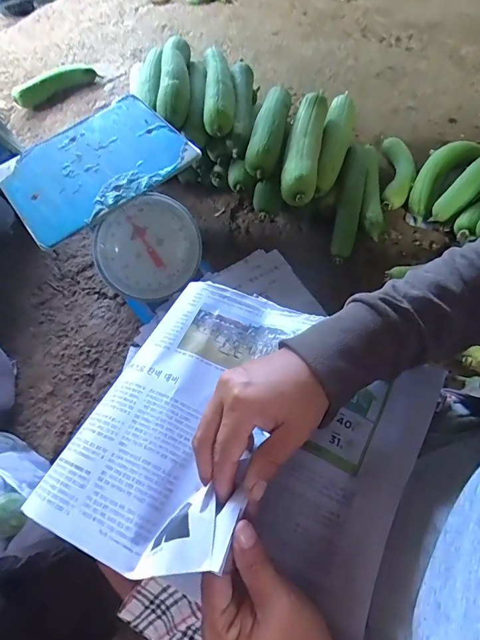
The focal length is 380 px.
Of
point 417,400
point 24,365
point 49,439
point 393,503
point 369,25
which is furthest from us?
point 369,25

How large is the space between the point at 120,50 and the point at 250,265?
105.3 centimetres

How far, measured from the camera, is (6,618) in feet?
1.750

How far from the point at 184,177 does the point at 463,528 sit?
34.99 inches

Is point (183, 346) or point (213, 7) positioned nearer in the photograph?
point (183, 346)

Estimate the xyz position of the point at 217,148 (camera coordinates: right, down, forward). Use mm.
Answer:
(-49, -380, 831)

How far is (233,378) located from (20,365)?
2.306 feet

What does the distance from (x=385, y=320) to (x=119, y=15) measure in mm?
1736

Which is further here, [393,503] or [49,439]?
[49,439]

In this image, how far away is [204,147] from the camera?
2.775ft

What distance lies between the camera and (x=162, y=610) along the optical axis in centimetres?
32.1

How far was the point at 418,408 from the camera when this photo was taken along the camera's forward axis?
367 millimetres

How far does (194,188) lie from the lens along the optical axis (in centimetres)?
93.7

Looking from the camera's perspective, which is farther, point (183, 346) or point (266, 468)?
point (183, 346)

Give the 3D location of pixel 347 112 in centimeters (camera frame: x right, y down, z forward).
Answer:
(23.8, -46.0, 83.4)

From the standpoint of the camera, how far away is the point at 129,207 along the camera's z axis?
27.98 inches

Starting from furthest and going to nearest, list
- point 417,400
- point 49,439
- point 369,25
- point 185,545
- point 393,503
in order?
1. point 369,25
2. point 49,439
3. point 417,400
4. point 393,503
5. point 185,545

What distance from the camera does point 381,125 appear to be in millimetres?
1041

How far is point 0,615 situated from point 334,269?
0.808 meters

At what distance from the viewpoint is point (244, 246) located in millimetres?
880

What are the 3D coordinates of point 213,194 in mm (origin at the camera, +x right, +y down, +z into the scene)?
(-67, -310, 932)

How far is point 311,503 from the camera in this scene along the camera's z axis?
1.075 feet

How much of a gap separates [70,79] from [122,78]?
0.164 meters
